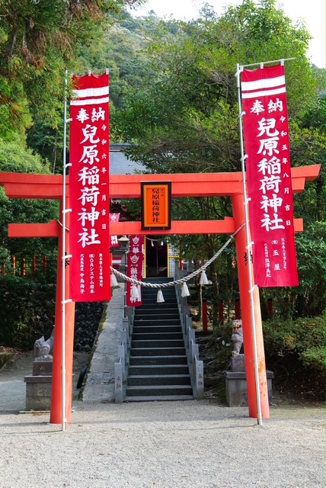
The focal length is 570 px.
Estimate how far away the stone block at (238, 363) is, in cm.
1018.0
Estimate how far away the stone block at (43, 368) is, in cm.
1040.6
